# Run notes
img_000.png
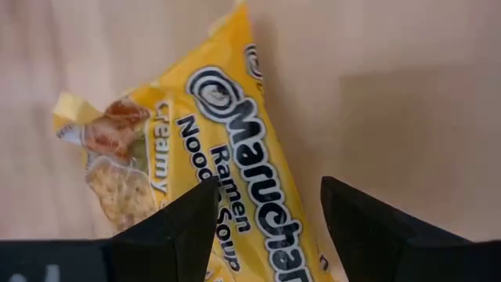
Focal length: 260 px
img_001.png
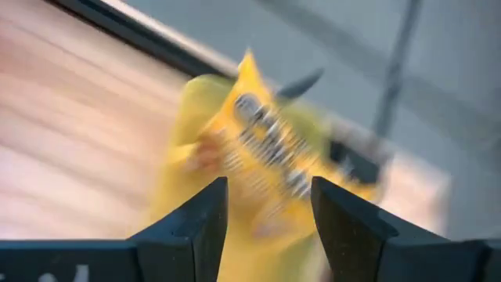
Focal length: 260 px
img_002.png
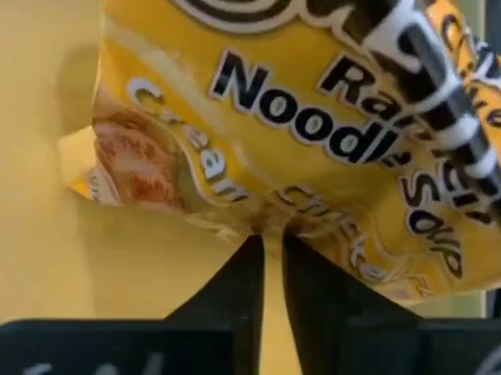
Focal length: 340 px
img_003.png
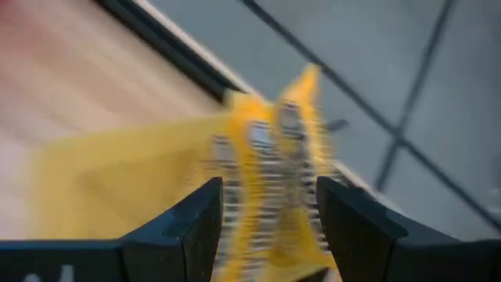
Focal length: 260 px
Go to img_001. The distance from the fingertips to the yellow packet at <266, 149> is 94 mm.
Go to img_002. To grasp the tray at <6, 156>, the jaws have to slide left.
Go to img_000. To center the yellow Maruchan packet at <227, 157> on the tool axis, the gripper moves 19 mm to the left and 14 mm up.
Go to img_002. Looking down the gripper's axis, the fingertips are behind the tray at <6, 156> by 25 mm.
